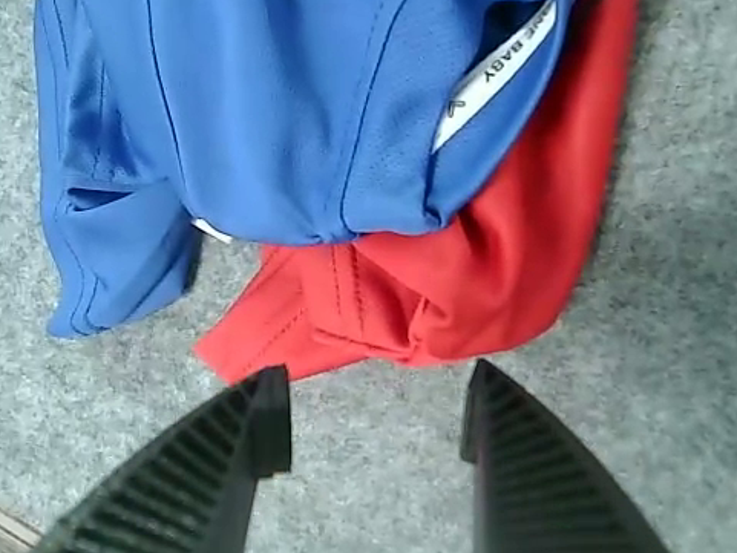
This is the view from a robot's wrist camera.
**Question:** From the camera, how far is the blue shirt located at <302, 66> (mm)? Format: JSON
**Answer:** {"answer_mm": 169}

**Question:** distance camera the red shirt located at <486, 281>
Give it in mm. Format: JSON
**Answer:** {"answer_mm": 168}

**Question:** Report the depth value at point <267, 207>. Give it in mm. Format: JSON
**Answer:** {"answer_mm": 175}

